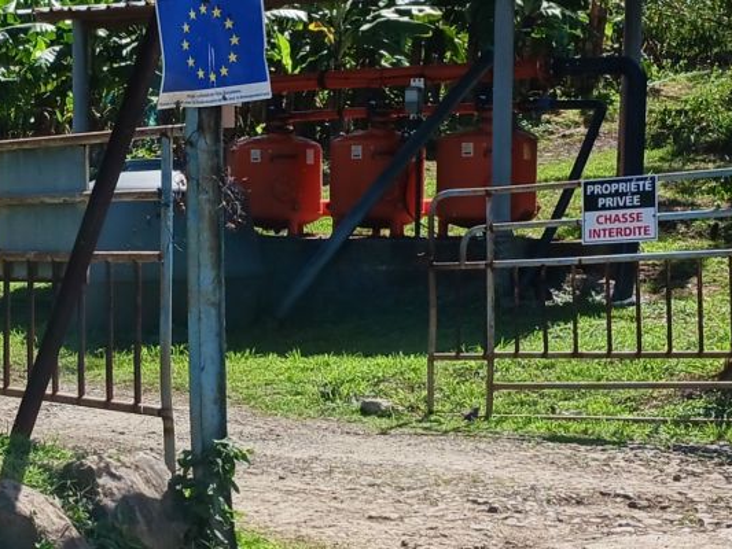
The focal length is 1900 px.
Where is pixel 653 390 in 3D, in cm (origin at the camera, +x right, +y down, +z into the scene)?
(147, 60, 1001)

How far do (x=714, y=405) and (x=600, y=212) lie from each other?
3.73 feet

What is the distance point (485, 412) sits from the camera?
9.63 m

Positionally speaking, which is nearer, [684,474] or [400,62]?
[684,474]

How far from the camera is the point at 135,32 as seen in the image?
1849cm

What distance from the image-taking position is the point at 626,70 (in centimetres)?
1339

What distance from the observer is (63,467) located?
244 inches

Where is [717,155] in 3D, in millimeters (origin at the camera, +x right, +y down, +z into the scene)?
(3416, -1163, 19073)

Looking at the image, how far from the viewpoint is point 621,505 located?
7.45 metres

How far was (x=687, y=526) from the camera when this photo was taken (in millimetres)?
7129

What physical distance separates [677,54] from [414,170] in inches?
519

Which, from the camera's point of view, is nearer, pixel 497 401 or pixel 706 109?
pixel 497 401

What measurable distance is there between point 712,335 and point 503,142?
2.28 metres

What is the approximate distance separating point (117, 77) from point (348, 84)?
5528 mm

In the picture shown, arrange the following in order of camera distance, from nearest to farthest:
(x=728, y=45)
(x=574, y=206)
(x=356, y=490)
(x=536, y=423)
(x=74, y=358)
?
(x=356, y=490)
(x=536, y=423)
(x=74, y=358)
(x=574, y=206)
(x=728, y=45)

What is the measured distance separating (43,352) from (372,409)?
3329 millimetres

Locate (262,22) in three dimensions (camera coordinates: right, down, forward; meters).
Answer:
(-0.32, -0.78, 5.85)

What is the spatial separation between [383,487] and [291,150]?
6994 millimetres

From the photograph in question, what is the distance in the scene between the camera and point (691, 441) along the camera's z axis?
8.79m

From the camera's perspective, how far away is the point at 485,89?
1568 cm

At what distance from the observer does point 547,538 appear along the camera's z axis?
22.7ft

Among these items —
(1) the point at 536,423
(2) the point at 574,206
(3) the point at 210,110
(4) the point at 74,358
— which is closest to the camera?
(3) the point at 210,110

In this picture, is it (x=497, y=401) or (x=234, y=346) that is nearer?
(x=497, y=401)
